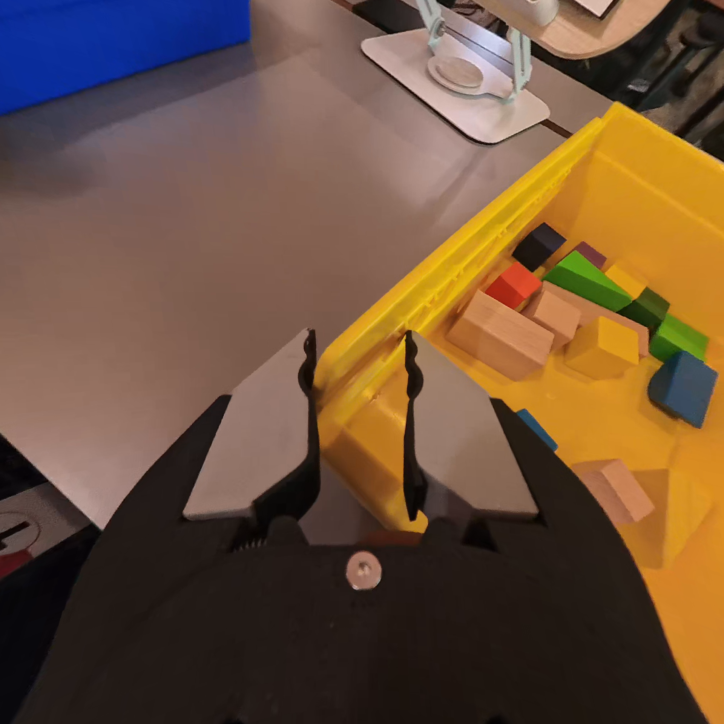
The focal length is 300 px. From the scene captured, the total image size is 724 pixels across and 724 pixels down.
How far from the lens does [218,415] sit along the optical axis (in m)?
0.09

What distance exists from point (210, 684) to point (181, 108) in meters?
0.40

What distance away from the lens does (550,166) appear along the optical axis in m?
0.17

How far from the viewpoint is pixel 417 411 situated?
87 millimetres

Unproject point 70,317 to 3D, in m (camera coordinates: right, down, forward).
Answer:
(-0.178, -0.027, 0.185)

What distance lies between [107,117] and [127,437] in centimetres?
28.2

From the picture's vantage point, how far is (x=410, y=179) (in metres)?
0.30

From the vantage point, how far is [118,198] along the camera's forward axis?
0.23 m

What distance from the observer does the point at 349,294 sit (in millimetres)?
229

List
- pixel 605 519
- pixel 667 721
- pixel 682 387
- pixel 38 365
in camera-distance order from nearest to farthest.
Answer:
pixel 667 721
pixel 605 519
pixel 38 365
pixel 682 387

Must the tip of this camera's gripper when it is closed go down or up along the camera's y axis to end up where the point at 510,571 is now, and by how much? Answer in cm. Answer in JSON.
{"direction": "down", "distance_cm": 4.9}

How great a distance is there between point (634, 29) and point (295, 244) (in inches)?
11.44

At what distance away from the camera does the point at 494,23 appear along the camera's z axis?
2238 millimetres

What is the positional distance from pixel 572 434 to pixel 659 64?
186.2 centimetres

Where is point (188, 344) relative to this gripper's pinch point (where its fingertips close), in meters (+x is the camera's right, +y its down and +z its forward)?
(-0.109, 0.003, 0.039)

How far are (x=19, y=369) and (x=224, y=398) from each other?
0.553ft

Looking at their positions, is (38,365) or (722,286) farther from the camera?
(722,286)

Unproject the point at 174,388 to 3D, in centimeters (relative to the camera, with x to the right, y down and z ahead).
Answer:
(-11.1, 1.6, 17.9)

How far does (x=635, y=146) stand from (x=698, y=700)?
0.30 meters

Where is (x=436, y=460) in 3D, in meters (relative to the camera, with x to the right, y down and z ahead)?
(0.018, 0.024, 0.073)

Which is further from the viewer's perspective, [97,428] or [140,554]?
[97,428]

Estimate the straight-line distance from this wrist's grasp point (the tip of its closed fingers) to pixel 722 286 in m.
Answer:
0.28

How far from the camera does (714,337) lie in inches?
9.69

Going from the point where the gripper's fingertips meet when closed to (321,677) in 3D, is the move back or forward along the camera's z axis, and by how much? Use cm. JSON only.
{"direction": "back", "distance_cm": 11.3}

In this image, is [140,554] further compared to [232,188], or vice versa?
[232,188]

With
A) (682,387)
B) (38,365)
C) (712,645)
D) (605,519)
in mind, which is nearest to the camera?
(605,519)

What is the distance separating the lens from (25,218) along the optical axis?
20.7cm
